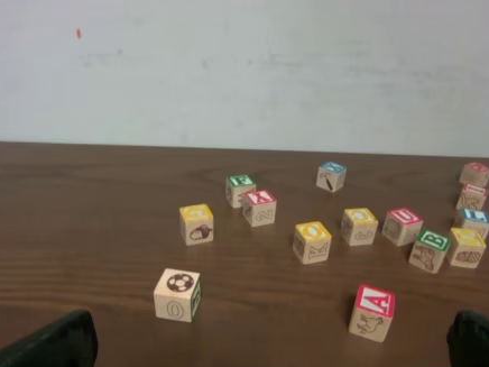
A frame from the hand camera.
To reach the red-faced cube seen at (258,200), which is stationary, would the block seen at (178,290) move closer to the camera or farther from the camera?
farther
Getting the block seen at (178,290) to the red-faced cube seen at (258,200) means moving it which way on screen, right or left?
right
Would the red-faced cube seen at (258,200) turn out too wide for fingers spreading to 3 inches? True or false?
False.
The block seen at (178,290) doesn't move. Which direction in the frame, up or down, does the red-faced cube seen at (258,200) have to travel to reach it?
down
